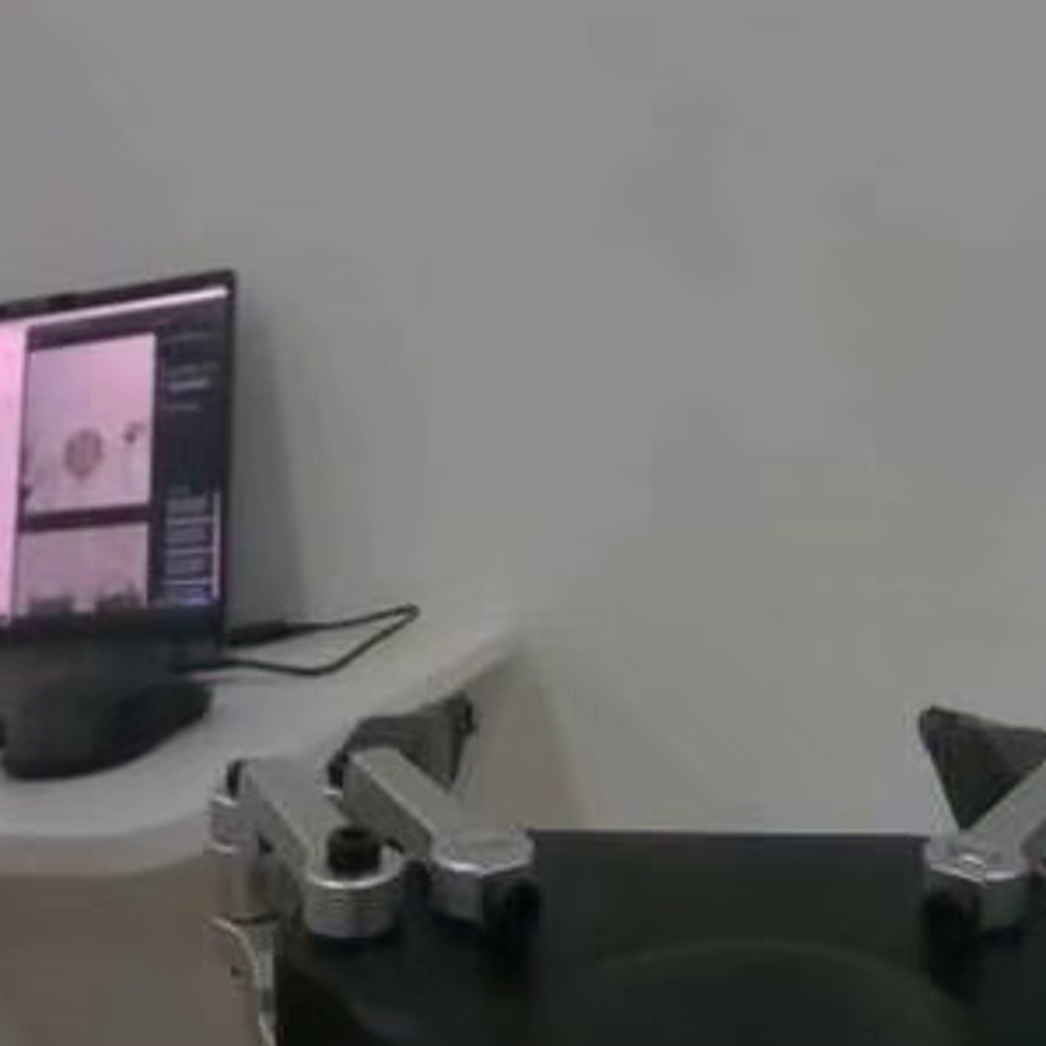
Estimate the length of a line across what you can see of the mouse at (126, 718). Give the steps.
Real span ≈ 9.1 cm
Endpoints: (5, 734), (206, 709)
Apparent span = √((206 − 5)² + (734 − 709)²) = 203 px
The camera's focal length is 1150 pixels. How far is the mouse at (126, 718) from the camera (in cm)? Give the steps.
Distance from the camera = focal length × real span ÷ apparent span = 1150 × 9.1 ÷ 203 = 51.6 cm
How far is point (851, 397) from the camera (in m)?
0.681
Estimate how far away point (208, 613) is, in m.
0.745
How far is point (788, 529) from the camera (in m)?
0.695
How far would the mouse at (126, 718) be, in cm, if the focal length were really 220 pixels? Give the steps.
Distance from the camera = focal length × real span ÷ apparent span = 220 × 9.1 ÷ 203 = 9.9 cm
